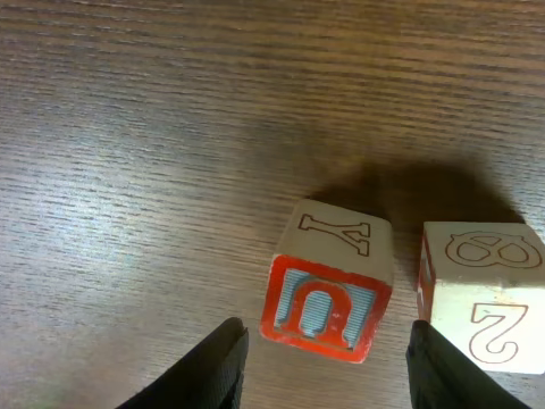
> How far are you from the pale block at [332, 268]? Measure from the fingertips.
0.8 inches.
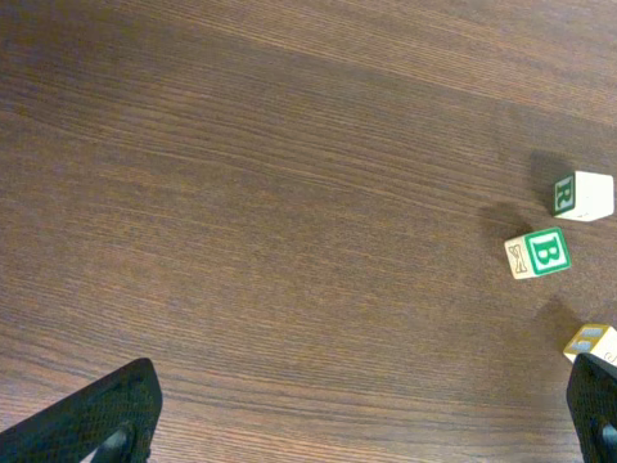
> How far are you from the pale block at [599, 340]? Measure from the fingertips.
10.1 inches.
